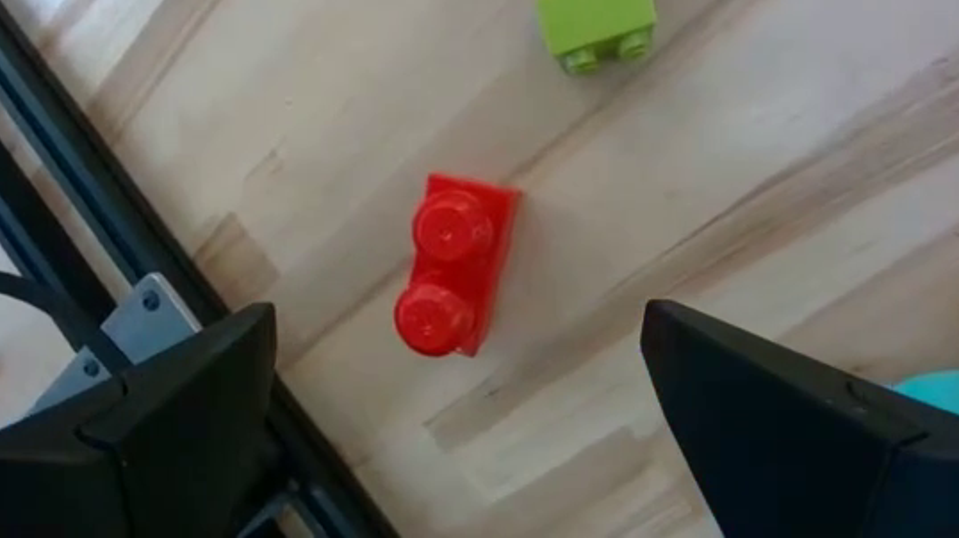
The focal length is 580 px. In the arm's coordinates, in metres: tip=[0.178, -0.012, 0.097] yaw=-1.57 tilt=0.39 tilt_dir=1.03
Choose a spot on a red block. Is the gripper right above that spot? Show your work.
Red block: at (457, 260)
Going straight down, the gripper lands at: (541, 228)
Error right in the picture ≈ -0.024 m
Error up in the picture ≈ -0.007 m
Picture right, in the arm's axes = (cos(yaw), sin(yaw)) = (cos(-1.57), sin(-1.57)) = (0.001, -1.000)
Picture up, in the arm's axes = (-sin(yaw), cos(yaw)) = (1.000, 0.001)
Move = error right * picture right + error up * picture up = -0.024 * (0.001, -1.000) + (-0.007) * (1.000, 0.001) = (-0.007, 0.024) m
Target = tip + move = (0.178, -0.012) + (-0.007, 0.024) = (0.171, 0.012) m
Length of the move = sqrt((-0.007)^2 + 0.024^2) = 0.025 m
Lined up (within 0.02 m)? 0.025 >= 0.02, so no
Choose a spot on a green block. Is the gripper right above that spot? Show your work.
Green block: at (599, 18)
Going straight down, the gripper lands at: (541, 228)
Error right in the picture ≈ 0.019 m
Error up in the picture ≈ 0.070 m
Picture right, in the arm's axes = (cos(yaw), sin(yaw)) = (cos(-1.57), sin(-1.57)) = (0.001, -1.000)
Picture up, in the arm's axes = (-sin(yaw), cos(yaw)) = (1.000, 0.001)
Move = error right * picture right + error up * picture up = 0.019 * (0.001, -1.000) + 0.070 * (1.000, 0.001) = (0.070, -0.019) m
Target = tip + move = (0.178, -0.012) + (0.070, -0.019) = (0.248, -0.031) m
Length of the move = sqrt(0.070^2 + (-0.019)^2) = 0.073 m
Lined up (within 0.02 m)? 0.073 >= 0.02, so no
